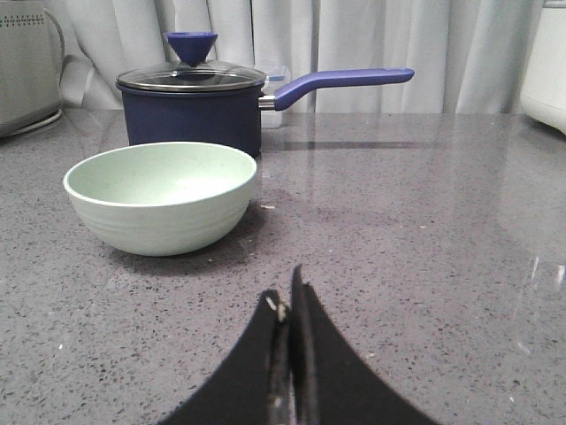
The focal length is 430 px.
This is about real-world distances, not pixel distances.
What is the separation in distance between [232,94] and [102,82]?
0.457 m

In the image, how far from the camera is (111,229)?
272 millimetres

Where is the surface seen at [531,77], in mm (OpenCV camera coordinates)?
(345, -177, 614)

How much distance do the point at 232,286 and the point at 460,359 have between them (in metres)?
0.137

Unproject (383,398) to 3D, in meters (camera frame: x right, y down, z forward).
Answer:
(0.015, 0.030, 0.067)

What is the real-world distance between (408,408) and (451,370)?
166 mm

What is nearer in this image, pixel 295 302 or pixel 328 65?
pixel 295 302

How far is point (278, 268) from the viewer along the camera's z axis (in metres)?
0.295

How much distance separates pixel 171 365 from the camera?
216 millimetres

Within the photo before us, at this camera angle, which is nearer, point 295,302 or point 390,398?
point 390,398

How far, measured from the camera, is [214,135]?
1.517 ft

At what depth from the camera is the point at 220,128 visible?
0.462 metres

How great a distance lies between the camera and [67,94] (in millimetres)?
808

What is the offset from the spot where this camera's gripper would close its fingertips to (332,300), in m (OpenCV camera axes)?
(0.027, 0.027, 0.143)

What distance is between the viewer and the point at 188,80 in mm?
454

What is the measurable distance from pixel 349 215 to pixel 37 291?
235 mm

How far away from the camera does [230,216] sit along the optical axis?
0.291 meters

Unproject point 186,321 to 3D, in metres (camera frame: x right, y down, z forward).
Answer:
(-0.057, 0.067, 0.246)

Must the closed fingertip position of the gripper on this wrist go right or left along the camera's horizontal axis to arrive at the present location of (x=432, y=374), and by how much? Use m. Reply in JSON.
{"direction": "right", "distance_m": 0.069}

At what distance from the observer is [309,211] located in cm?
38.0

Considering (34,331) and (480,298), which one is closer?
(34,331)

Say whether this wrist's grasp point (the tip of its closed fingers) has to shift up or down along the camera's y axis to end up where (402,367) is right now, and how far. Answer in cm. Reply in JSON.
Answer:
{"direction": "down", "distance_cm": 4.8}

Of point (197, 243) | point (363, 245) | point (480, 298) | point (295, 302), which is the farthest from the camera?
point (363, 245)

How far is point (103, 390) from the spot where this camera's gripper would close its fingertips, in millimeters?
133

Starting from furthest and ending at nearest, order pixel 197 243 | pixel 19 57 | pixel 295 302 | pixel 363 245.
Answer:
pixel 19 57
pixel 363 245
pixel 197 243
pixel 295 302

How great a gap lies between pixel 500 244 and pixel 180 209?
230 millimetres

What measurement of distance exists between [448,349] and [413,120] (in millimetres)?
519
